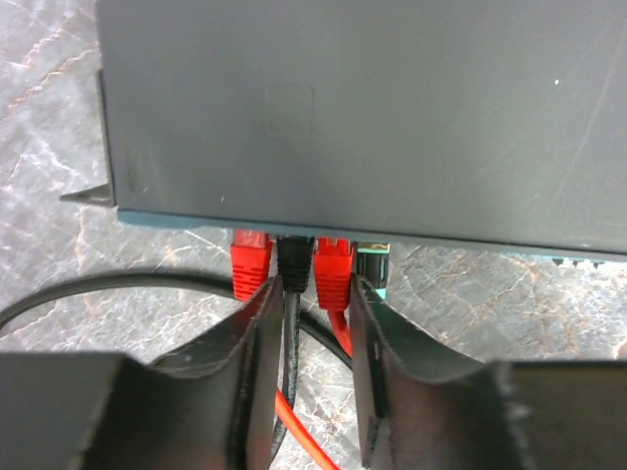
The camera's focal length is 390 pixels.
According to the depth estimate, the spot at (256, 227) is 12cm from the camera.
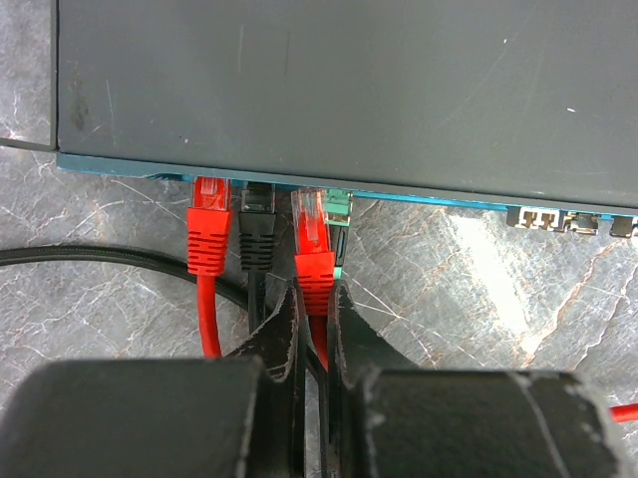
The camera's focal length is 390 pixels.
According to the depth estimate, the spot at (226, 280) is 16cm from the camera.
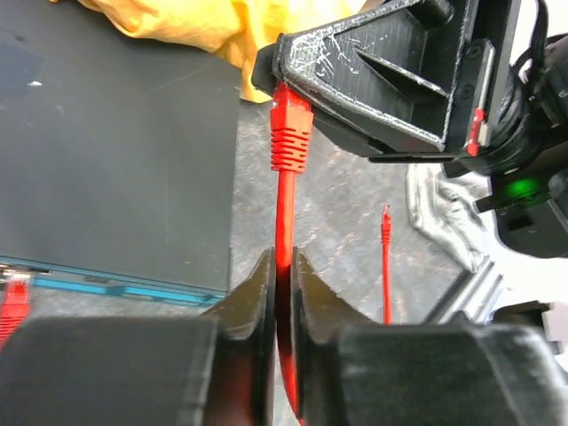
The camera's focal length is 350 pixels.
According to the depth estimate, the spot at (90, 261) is 24cm from the camera.
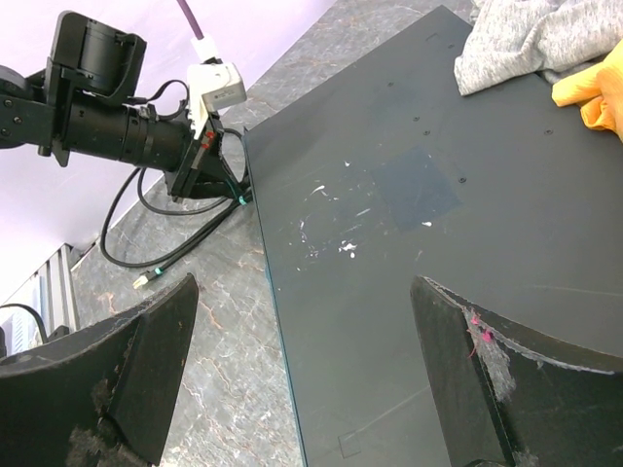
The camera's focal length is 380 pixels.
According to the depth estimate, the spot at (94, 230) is 73cm from the camera.
